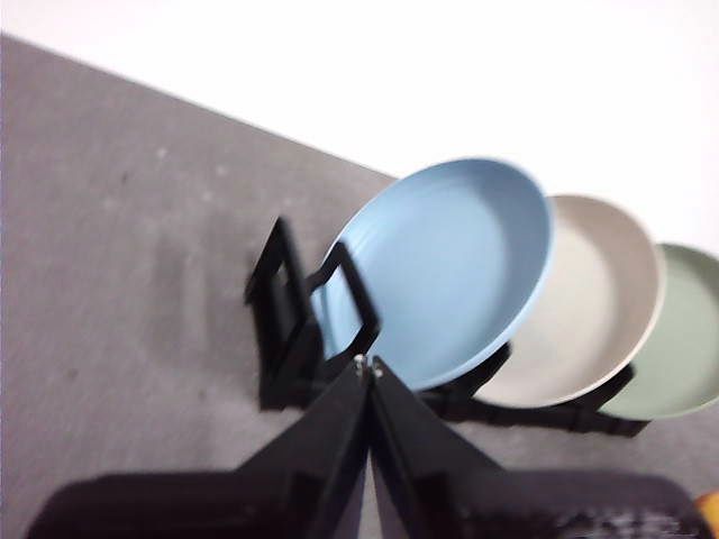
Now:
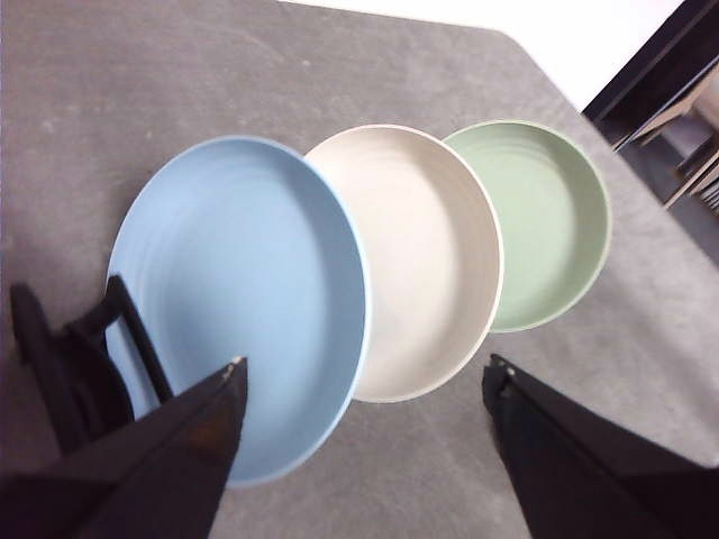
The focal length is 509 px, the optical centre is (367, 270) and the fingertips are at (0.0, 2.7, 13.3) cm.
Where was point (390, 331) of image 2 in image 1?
[542, 357]
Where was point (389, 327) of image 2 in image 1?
[541, 353]
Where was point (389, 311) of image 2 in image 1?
[543, 338]
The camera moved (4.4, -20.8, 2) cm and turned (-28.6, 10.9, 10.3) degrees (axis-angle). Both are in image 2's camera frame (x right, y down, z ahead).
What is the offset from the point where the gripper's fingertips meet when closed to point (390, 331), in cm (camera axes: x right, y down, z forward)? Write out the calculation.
In image 1: (542, 357)
Lens distortion: small
Corrected for the turn = (542, 357) rotated by (28.6, -10.9, -10.3) degrees = (433, 73)
Shift in y = 73 − 331 = -258 px
Pixels from centre = 73 − 270 = -197 px
Depth = (focal length × move down − pixels from centre × move ahead) / shift = (509 × (-20.8) − (-197) × 2) / (-258) = (-10587.2 − (-394)) / (-258) = -10193.2 / (-258) = 39.5 cm
Right of the camera = (x − centre x) × depth / focal length = (390 − 367) × 39.5 / 509 = 1.8 cm
Down from the camera = (y − centre y) × depth / focal length = (331 − 270) × 39.5 / 509 = 4.7 cm
From the fingertips = (right, down, depth) − fingertips = (1.8, 4.7, 39.5) − (0.0, 2.7, 13.3) = (1.8, 2.0, 26.2) cm
Between the fingers? no
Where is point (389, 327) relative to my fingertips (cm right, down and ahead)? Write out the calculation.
In image 1: (541, 353)
Lens distortion: small
Corrected for the turn = (541, 353) rotated by (28.6, -10.9, -10.3) degrees = (432, 69)
Shift in y = 69 − 327 = -258 px
Pixels from centre = 69 − 270 = -201 px
Depth = (focal length × move down − pixels from centre × move ahead) / shift = (509 × (-20.8) − (-201) × 2) / (-258) = (-10587.2 − (-402)) / (-258) = -10185.2 / (-258) = 39.5 cm
Right of the camera = (x − centre x) × depth / focal length = (389 − 367) × 39.5 / 509 = 1.7 cm
Down from the camera = (y − centre y) × depth / focal length = (327 − 270) × 39.5 / 509 = 4.4 cm
From the fingertips = (right, down, depth) − fingertips = (1.7, 4.4, 39.5) − (0.0, 2.7, 13.3) = (1.7, 1.7, 26.2) cm
Between the fingers? no
